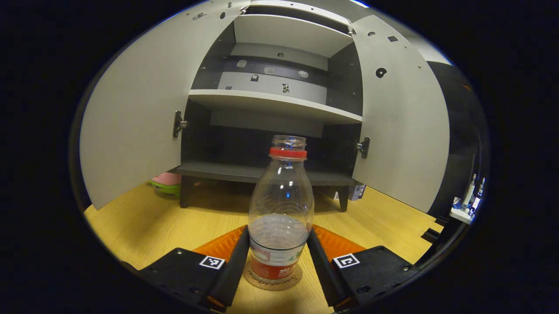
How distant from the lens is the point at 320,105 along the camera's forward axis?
0.29 meters

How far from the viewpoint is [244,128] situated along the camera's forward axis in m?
0.52

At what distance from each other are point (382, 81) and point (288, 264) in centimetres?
45.6

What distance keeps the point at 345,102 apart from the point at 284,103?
27.1 centimetres

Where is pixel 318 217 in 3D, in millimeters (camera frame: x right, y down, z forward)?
(120, 197, 372)

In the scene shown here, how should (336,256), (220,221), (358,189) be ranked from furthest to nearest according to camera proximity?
(358,189) → (220,221) → (336,256)

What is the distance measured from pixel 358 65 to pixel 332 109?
10.41 inches

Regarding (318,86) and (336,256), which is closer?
(336,256)

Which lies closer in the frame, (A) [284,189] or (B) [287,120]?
(A) [284,189]

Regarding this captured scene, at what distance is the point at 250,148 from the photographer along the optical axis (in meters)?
0.55

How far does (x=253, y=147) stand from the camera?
0.55 m

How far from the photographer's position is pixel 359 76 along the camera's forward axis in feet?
1.05

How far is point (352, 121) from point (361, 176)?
7.05 inches

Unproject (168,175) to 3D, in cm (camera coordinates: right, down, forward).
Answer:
(-32.9, 5.5, 32.0)

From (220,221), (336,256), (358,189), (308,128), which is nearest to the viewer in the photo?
(336,256)

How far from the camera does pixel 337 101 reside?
1.529 feet

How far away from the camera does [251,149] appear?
55.0 cm

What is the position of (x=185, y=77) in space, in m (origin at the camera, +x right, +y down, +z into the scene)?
(-0.194, -0.195, 0.193)

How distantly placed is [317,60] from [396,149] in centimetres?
59.2

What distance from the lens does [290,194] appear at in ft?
0.34

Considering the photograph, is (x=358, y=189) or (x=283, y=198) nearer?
(x=283, y=198)

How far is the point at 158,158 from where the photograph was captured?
0.18 metres

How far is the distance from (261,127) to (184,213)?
0.43 m
